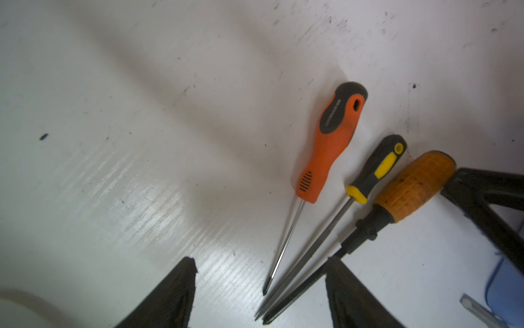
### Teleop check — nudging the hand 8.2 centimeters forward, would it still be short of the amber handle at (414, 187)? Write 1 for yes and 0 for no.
0

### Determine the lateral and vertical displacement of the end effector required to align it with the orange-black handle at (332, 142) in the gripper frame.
4.9 centimeters right; 4.4 centimeters up

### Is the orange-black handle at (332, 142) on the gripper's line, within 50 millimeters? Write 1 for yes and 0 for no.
0

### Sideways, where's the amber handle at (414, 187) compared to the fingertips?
11.8 centimeters right

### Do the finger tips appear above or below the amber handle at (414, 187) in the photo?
below

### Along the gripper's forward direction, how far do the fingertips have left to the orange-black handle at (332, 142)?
5.5 centimeters

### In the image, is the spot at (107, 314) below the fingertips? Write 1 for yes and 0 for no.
1

